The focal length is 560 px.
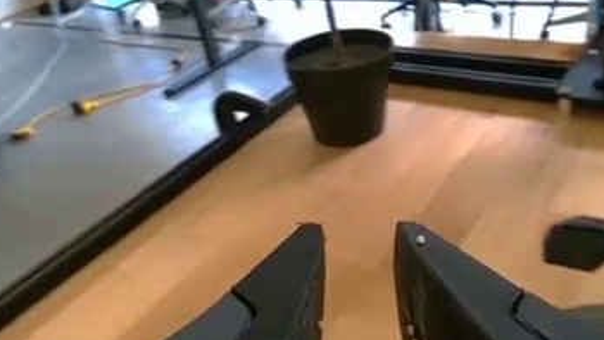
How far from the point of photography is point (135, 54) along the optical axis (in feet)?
13.568

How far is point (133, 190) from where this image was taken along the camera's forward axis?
236.0 centimetres

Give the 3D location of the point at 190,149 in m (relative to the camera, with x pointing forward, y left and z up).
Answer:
(2.660, 0.527, 0.100)

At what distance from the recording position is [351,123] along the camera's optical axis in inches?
23.81

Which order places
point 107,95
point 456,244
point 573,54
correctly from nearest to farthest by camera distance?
1. point 456,244
2. point 573,54
3. point 107,95

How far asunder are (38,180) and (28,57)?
7.726ft

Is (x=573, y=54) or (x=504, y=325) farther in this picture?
(x=573, y=54)

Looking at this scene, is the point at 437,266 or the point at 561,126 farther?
the point at 561,126

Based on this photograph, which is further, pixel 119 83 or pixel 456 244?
pixel 119 83

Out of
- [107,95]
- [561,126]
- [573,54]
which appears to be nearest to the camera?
[561,126]

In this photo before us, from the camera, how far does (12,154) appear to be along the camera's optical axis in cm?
283.5

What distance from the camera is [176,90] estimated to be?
337.5 centimetres

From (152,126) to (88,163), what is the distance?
42.2 centimetres

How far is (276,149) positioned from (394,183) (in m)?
0.160

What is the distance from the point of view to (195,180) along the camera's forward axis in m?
0.617

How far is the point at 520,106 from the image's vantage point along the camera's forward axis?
0.637 meters

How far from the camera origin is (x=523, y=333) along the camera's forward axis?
0.211 ft

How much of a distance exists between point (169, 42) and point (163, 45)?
60 mm

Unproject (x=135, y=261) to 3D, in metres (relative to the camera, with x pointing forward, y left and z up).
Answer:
(0.513, 0.151, -0.083)

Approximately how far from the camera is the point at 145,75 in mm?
3705

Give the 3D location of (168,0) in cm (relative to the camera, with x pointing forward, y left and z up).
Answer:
(495.8, 119.3, 151.1)

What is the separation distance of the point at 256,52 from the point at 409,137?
10.692 feet

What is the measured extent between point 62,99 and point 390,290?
3.521 m
